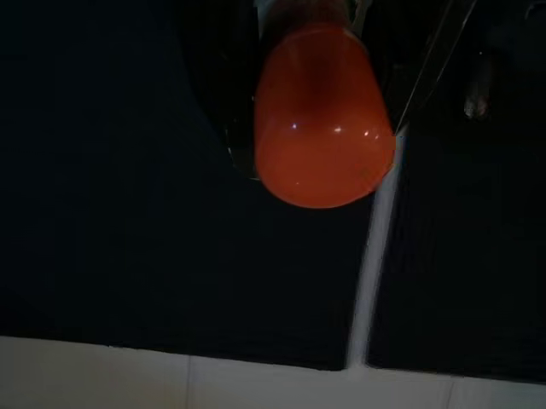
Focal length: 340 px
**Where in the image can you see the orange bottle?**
(322, 118)

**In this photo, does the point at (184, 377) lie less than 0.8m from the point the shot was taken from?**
yep

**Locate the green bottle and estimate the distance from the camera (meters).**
I don't see a green bottle.

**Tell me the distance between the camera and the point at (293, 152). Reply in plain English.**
It's 0.064m away.

